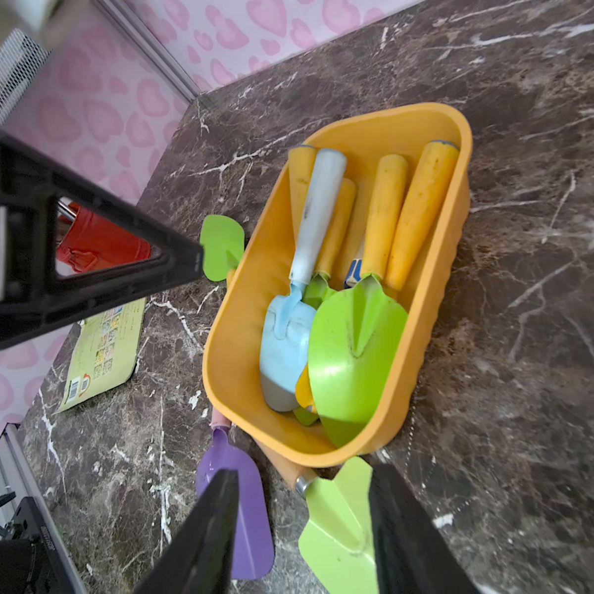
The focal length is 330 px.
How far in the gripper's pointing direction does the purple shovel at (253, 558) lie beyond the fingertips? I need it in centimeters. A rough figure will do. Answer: 8 cm in the pointing direction.
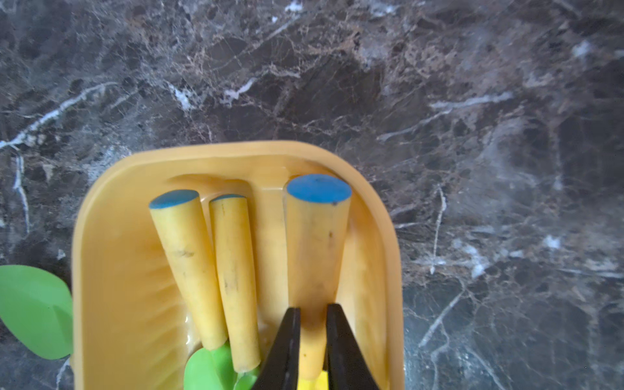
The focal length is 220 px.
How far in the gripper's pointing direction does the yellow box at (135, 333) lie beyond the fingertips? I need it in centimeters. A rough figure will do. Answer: 2 cm in the pointing direction.
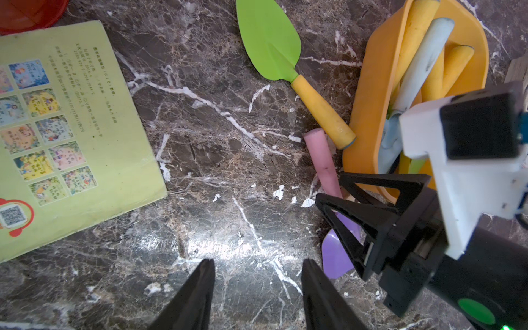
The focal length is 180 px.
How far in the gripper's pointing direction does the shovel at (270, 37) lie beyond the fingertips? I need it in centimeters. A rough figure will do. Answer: 20 cm in the pointing direction.
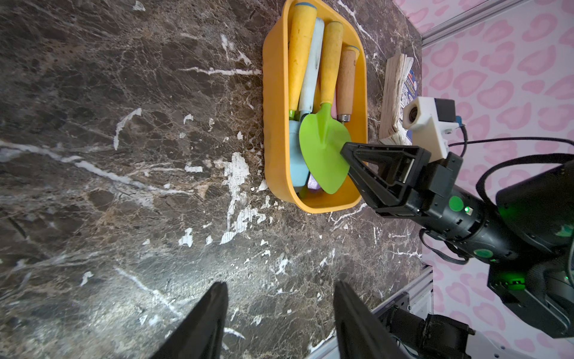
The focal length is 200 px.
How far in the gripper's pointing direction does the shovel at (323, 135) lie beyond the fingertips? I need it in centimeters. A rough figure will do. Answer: 19 cm in the pointing direction.
